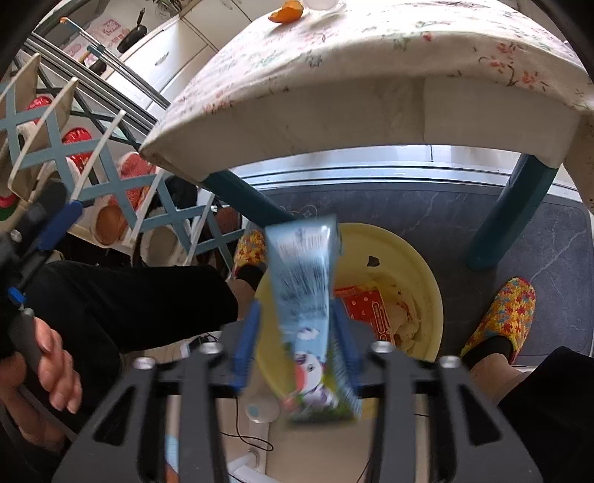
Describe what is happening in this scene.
A gripper with black and blue jaws holds a light blue package with a cartoon cow on it above a round yellow container that has some discarded-looking items inside. A person in dark trousers and colorful slippers sits with a foot on each side of the container, near a table covered with a floral cloth. A shelf with lattice sides stands on the left, with white cabinets behind it.

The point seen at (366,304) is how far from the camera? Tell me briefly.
372 mm from the camera.

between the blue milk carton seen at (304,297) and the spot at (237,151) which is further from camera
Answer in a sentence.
The farther one is the spot at (237,151).

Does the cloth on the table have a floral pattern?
Yes, it does.

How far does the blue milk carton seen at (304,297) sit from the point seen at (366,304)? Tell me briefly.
Approximately 300 mm.

